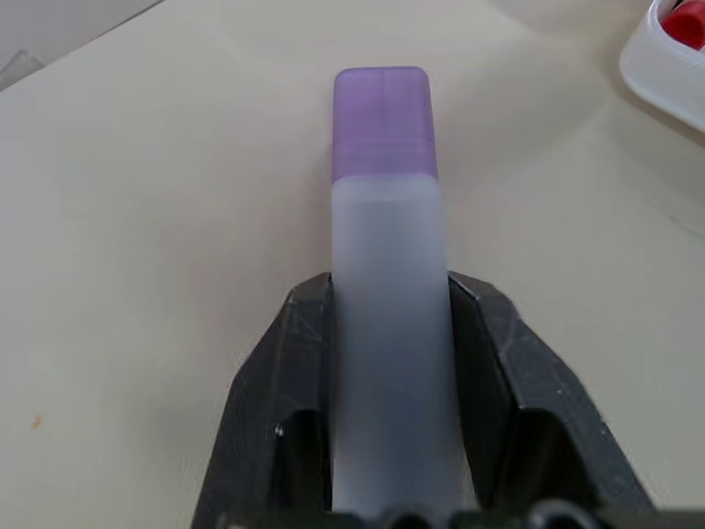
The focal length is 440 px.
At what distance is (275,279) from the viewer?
10.9cm

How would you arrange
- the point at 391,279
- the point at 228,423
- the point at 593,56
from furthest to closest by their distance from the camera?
1. the point at 593,56
2. the point at 391,279
3. the point at 228,423

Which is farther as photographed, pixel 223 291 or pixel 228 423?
pixel 223 291

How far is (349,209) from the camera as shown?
9.2 cm

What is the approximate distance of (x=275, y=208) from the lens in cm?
11.6

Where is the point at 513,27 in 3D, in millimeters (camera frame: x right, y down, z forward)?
(52, -77, 138)

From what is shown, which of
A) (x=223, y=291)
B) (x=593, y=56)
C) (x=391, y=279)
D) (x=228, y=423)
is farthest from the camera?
(x=593, y=56)

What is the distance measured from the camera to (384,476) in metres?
0.077

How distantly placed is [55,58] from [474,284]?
0.566ft

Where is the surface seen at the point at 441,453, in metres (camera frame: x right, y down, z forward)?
(0.016, 0.033, 0.077)

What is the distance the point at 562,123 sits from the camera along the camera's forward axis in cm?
12.3

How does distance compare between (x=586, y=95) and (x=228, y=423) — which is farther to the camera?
(x=586, y=95)

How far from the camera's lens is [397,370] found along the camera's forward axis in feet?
0.258

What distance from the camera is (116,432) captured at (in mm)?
99

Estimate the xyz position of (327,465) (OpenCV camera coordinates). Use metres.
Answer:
(-0.003, 0.030, 0.065)

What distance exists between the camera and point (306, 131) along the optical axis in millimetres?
126

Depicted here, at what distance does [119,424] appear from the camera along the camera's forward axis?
100 millimetres

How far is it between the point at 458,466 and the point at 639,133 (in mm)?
105

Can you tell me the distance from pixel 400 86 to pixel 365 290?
0.162 ft

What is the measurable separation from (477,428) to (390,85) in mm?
76

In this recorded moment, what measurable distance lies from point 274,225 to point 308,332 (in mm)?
50

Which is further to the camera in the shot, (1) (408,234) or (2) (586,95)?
(2) (586,95)
